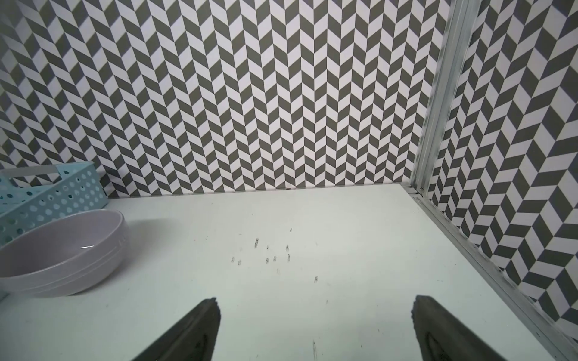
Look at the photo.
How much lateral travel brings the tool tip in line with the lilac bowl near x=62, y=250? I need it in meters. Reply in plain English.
0.344 metres left, more or less.
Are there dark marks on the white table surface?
Yes, several dark marks
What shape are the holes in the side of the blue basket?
Round
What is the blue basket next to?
A pale purple bowl
